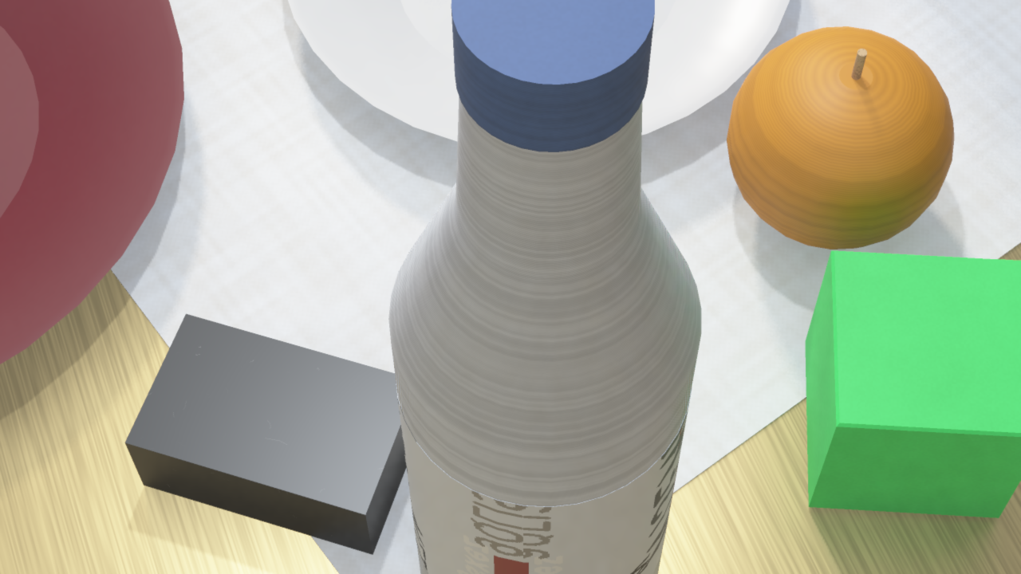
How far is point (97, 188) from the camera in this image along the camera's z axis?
1.673ft

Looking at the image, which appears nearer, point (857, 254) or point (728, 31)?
point (857, 254)

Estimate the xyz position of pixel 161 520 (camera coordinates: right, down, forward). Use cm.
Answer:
(-9.2, 6.2, 47.3)

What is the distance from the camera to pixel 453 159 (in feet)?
1.739

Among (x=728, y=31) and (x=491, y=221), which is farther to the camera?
(x=728, y=31)

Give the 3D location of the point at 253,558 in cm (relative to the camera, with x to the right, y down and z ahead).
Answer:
(-6.7, 7.1, 46.8)

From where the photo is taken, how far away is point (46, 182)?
1.699 ft

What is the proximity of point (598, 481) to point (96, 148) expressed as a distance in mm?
235

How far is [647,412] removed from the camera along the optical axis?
0.331 metres

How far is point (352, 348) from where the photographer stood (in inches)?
19.62

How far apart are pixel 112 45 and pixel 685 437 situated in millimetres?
206

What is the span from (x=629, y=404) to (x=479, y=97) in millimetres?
82

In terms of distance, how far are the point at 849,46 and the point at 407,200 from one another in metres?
0.134

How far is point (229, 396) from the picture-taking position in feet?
1.514

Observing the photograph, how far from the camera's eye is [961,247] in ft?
1.687

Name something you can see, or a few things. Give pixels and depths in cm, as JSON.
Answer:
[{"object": "bottle", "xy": [545, 307], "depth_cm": 30.7}]

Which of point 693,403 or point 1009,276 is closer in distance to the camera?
point 1009,276

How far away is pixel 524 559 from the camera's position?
1.226 ft
